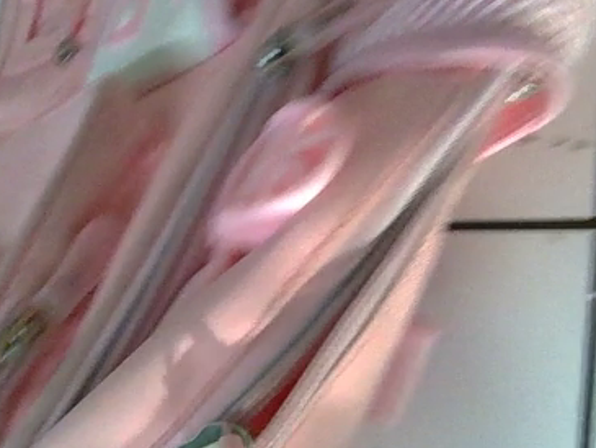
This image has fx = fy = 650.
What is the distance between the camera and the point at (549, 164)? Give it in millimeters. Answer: About 224 mm from the camera.
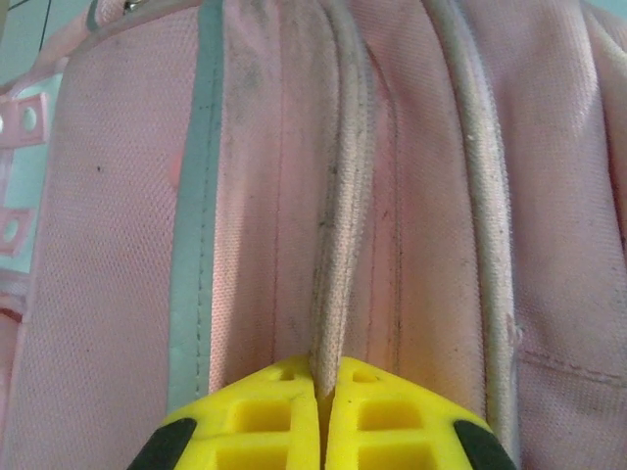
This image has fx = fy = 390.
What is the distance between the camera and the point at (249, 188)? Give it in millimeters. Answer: About 101 mm from the camera.
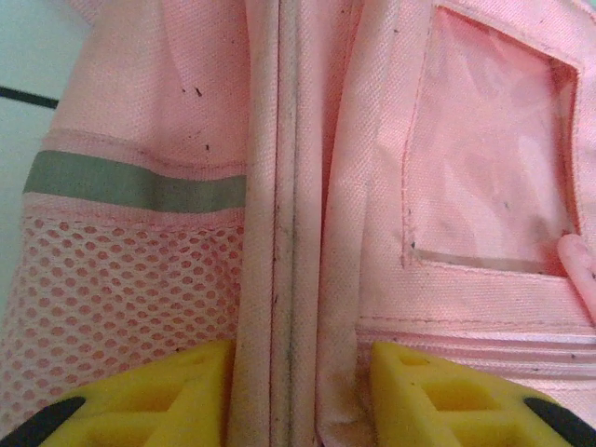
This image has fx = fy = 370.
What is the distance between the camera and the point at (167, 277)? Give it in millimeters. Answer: About 89 mm from the camera.
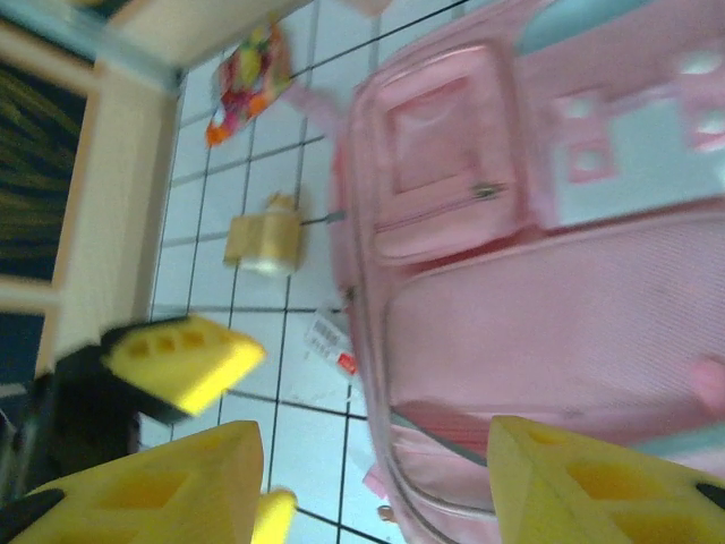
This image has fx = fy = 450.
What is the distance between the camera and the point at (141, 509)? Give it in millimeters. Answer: About 61 mm from the camera.
